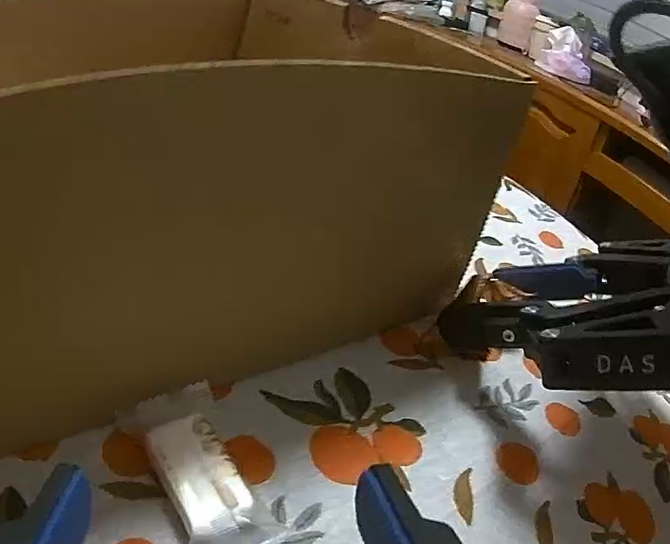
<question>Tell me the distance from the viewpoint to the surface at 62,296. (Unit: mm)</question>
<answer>119 mm</answer>
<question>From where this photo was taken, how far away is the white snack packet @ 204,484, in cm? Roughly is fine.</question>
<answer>14 cm</answer>
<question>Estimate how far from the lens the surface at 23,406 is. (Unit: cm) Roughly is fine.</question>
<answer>13 cm</answer>
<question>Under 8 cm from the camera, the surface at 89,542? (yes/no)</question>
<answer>no</answer>
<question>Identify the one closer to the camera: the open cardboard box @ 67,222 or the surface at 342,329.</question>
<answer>the open cardboard box @ 67,222</answer>
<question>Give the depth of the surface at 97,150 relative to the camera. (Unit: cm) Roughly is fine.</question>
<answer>10 cm</answer>
